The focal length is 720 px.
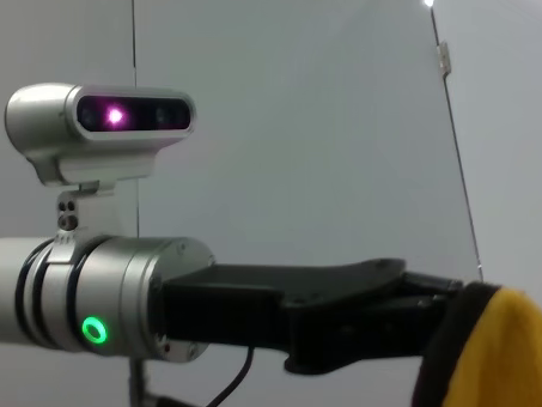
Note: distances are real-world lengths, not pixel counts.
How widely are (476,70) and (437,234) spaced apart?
19.5 centimetres

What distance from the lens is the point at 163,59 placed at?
0.779m

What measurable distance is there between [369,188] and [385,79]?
14.5 cm

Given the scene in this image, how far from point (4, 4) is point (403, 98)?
460 mm

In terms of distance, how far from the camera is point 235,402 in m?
0.695

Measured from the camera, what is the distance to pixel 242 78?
806 mm

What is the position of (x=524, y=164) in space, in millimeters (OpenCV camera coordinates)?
(267, -41, 774)

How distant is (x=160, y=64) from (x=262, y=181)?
0.167 meters

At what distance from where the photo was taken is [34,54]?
730mm

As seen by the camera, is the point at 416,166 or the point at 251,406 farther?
the point at 416,166

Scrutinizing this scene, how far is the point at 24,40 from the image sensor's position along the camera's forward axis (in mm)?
731

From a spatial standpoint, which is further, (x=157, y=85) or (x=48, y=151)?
(x=157, y=85)

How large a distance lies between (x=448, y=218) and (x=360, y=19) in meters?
0.264

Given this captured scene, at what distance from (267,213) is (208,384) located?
0.616 feet

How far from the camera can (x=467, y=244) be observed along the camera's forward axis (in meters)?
0.846

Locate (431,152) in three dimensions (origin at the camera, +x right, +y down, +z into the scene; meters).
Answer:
(0.191, -0.061, 0.867)

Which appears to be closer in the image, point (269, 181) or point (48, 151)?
point (48, 151)

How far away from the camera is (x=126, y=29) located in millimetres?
775

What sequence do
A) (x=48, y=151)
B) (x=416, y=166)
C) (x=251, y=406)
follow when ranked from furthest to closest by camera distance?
(x=416, y=166) → (x=251, y=406) → (x=48, y=151)

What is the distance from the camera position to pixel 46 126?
14.21 inches

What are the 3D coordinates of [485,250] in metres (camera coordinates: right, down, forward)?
(0.243, 0.054, 0.833)

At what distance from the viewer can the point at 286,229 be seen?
0.771m

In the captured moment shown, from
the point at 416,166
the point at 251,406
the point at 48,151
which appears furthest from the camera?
the point at 416,166
